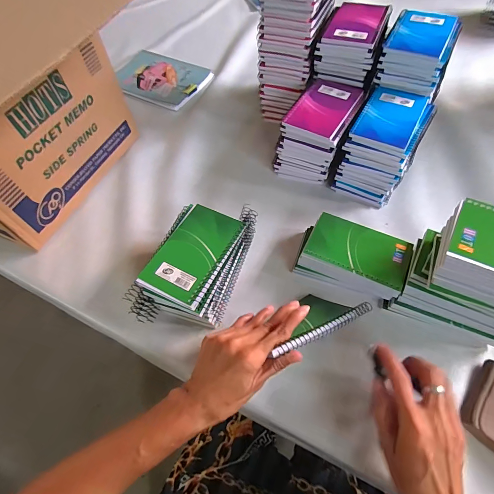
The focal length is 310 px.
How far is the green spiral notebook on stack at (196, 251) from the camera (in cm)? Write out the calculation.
Opposite edges: (215, 210), (162, 297)
Physical span ≈ 12.8 cm
Apparent span = √((215 − 162)² + (297 − 210)²) = 102 px
Distance = focal length × physical span ÷ apparent span = 310 × 12.8 ÷ 102 = 38.9 cm
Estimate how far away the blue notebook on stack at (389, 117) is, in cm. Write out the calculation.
Opposite edges: (404, 92), (373, 148)
Physical span ≈ 9.6 cm
Apparent span = √((404 − 373)² + (148 − 92)²) = 64 px
Distance = focal length × physical span ÷ apparent span = 310 × 9.6 ÷ 64 = 46.5 cm
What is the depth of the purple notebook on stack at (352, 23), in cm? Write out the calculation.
Opposite edges: (320, 41), (391, 7)
Physical span ≈ 12.9 cm
Apparent span = √((391 − 320)² + (41 − 7)²) = 79 px
Distance = focal length × physical span ÷ apparent span = 310 × 12.9 ÷ 79 = 50.6 cm
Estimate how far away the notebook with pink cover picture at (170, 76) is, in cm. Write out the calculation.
Opposite edges: (119, 68), (199, 92)
Physical span ≈ 20.2 cm
Apparent span = √((199 − 119)² + (92 − 68)²) = 84 px
Distance = focal length × physical span ÷ apparent span = 310 × 20.2 ÷ 84 = 74.5 cm
